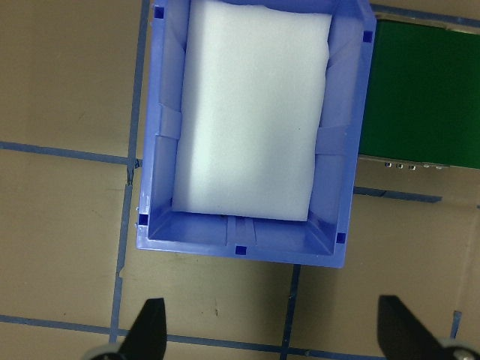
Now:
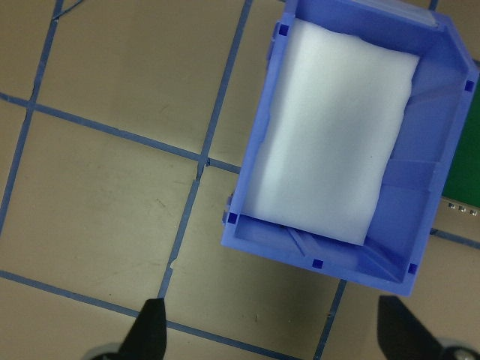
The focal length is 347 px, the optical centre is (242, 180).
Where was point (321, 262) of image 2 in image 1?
[244, 248]
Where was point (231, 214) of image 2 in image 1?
[141, 216]
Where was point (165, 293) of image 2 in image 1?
[119, 303]
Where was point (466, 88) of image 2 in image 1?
[365, 39]
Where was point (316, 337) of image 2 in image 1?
[281, 321]
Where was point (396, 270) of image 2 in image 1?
[328, 242]
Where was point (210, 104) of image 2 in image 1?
[128, 103]
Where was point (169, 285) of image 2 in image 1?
[121, 295]
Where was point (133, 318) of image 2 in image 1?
[92, 334]
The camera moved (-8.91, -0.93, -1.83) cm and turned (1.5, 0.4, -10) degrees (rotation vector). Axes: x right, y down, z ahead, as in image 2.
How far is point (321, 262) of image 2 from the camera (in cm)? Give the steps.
In image 1: (244, 248)
Lens distortion: small
Corrected for the turn = (244, 248) rotated by (-1.5, -0.4, 10) degrees = (229, 257)
Disparity in x = 229 - 321 = -92 px
Pixels from centre = 229 - 242 = -13 px
Depth = (focal length × move right - pixels from centre × move ahead) / disparity = (347 × (-8.91) - (-13) × (-1.83)) / (-92) = (-3091.77 - 23.79) / (-92) = -3115.56 / (-92) = 33.9 cm
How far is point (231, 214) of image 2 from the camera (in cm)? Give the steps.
In image 1: (141, 216)
Lens distortion: small
Corrected for the turn = (141, 216) rotated by (-1.5, -0.4, 10) degrees = (133, 207)
Disparity in x = 133 - 231 = -98 px
Pixels from centre = 133 - 242 = -109 px
Depth = (focal length × move right - pixels from centre × move ahead) / disparity = (347 × (-8.91) - (-109) × (-1.83)) / (-98) = (-3091.77 - 199.47) / (-98) = -3291.24 / (-98) = 33.6 cm
